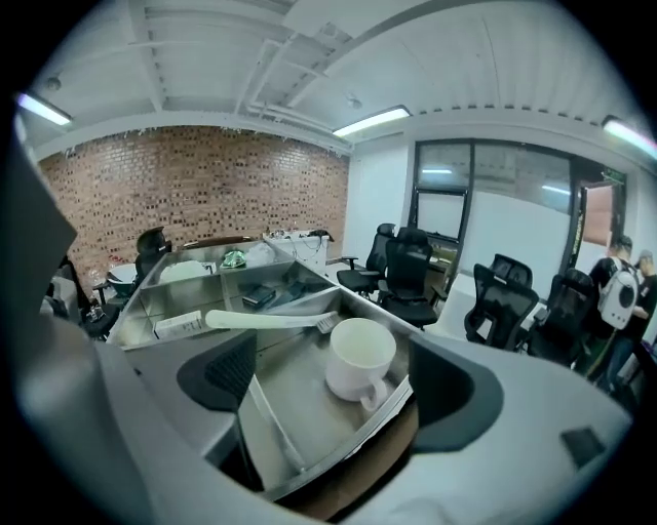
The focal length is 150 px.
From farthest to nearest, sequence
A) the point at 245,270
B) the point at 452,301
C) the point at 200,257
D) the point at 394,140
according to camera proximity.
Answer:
the point at 394,140
the point at 452,301
the point at 200,257
the point at 245,270

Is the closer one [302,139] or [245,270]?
[245,270]

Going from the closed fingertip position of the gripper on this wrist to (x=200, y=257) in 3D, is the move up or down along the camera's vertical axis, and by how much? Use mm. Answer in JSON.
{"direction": "up", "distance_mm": 59}

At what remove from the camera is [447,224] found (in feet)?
6.863

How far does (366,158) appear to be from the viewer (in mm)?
2675

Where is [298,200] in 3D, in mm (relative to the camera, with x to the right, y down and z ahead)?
(-567, -1058, 2637)

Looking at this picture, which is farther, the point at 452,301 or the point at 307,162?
the point at 307,162

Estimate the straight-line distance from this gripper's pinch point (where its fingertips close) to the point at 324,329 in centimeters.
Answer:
18.9

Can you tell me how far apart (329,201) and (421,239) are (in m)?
2.093

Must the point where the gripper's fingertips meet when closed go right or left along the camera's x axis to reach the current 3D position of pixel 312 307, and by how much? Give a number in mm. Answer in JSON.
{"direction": "left", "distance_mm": 27}

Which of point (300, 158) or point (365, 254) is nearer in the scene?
point (300, 158)

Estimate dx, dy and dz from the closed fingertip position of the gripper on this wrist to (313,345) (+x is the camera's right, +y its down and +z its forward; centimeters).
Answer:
(-2.3, 10.6, 15.6)

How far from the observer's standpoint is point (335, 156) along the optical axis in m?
2.786

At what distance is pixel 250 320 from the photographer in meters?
0.197

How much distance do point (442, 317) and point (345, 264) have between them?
7.633 feet

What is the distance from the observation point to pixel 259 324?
0.205 meters

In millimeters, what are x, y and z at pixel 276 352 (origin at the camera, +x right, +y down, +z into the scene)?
(-94, 166, 242)

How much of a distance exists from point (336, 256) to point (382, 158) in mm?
2273

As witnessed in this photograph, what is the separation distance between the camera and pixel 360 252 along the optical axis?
325.0 centimetres

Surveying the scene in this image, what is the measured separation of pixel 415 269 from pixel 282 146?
2.678 metres

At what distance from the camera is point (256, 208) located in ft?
7.362

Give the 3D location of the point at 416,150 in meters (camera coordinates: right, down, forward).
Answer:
(1.503, -1.901, 2.143)

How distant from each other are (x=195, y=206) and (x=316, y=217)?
206.8cm

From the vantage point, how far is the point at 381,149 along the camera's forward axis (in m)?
2.400

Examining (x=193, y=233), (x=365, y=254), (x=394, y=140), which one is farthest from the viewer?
(x=365, y=254)

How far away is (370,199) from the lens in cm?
282.9

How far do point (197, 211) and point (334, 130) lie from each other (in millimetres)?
2325
